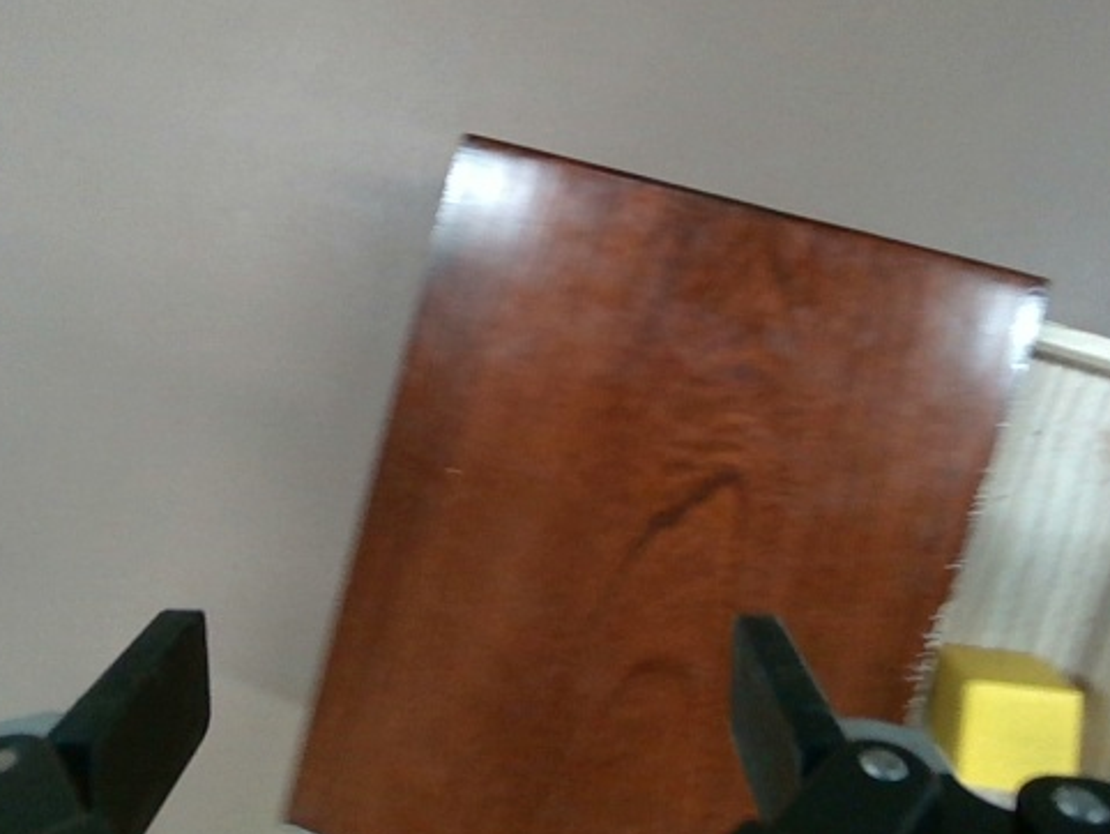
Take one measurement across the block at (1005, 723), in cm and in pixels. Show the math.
Actual size ~ 6.4 cm
Edges: (997, 788), (1014, 653)
Size in the image = sqrt((1014 - 997)**2 + (788 - 653)**2) = 136 px
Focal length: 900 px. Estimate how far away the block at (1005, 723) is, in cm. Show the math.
Distance from the camera = focal length * actual size / size in the image = 900 * 6.4 / 136 = 42.4 cm
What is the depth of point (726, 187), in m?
0.591
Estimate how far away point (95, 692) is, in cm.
12.3
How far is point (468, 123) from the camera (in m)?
0.628
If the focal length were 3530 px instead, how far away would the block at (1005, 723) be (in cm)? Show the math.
Distance from the camera = focal length * actual size / size in the image = 3530 * 6.4 / 136 = 166.1 cm
